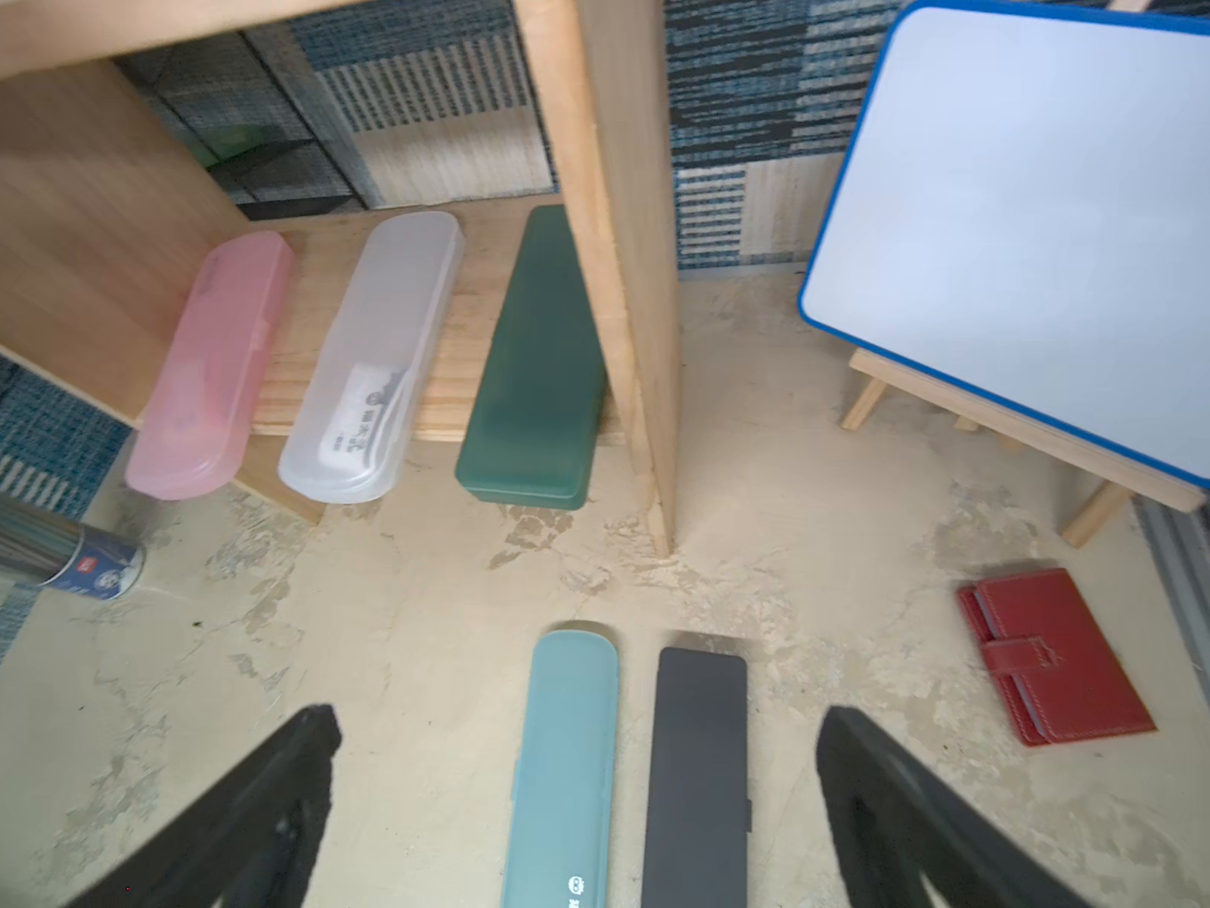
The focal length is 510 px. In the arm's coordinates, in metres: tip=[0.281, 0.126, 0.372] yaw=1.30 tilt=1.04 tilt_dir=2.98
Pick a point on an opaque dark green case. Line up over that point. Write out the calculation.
Opaque dark green case: pixel (535, 354)
Going straight down, the gripper lands at: (667, 784)
Gap right in the picture ≈ -0.049 m
Gap up in the picture ≈ 0.200 m
Picture right, in the arm's axes = (cos(yaw), sin(yaw)) = (cos(1.30), sin(1.30)) = (0.267, 0.964)
Picture up, in the arm's axes = (-sin(yaw), cos(yaw)) = (-0.964, 0.267)
Move = gap right * picture right + gap up * picture up = -0.049 * (0.267, 0.964) + 0.200 * (-0.964, 0.267) = (-0.206, 0.006) m
Target = tip + move = (0.281, 0.126) + (-0.206, 0.006) = (0.075, 0.132) m
Length of the move = sqrt((-0.206)^2 + 0.006^2) = 0.206 m
Lined up before moving (within 0.02 m)? 0.206 >= 0.02, so no
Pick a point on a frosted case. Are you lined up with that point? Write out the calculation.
Frosted case: pixel (374, 354)
Going straight down, the gripper lands at: (667, 784)
Gap right in the picture ≈ -0.163 m
Gap up in the picture ≈ 0.224 m
Picture right, in the arm's axes = (cos(yaw), sin(yaw)) = (cos(1.30), sin(1.30)) = (0.267, 0.964)
Picture up, in the arm's axes = (-sin(yaw), cos(yaw)) = (-0.964, 0.267)
Move = gap right * picture right + gap up * picture up = -0.163 * (0.267, 0.964) + 0.224 * (-0.964, 0.267) = (-0.259, -0.097) m
Target = tip + move = (0.281, 0.126) + (-0.259, -0.097) = (0.022, 0.029) m
Length of the move = sqrt((-0.259)^2 + (-0.097)^2) = 0.277 m
Lined up (within 0.02 m)? 0.277 >= 0.02, so no
